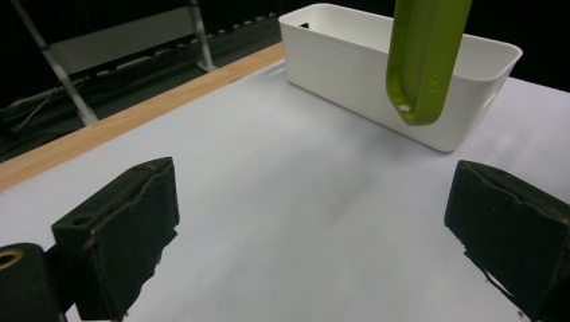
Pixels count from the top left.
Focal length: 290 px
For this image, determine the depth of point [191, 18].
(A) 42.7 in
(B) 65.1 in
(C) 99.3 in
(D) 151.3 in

(B)

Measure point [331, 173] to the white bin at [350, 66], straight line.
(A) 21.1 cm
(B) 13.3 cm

(B)

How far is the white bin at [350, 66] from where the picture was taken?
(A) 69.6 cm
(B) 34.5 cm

(B)

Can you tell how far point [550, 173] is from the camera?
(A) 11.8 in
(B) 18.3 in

(A)

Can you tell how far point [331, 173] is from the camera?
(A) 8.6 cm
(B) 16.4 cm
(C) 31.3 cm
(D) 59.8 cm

(C)

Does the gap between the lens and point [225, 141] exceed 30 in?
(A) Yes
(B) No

(B)

